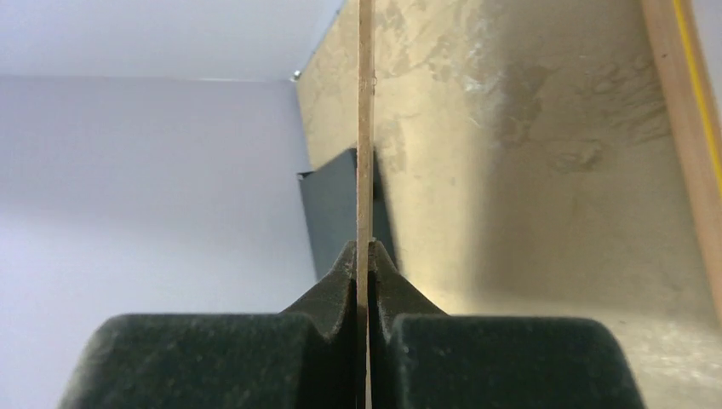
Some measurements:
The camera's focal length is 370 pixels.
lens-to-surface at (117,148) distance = 0.742 meters
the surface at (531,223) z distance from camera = 0.341 meters
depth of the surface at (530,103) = 0.325 meters
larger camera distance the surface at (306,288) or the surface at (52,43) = the surface at (306,288)
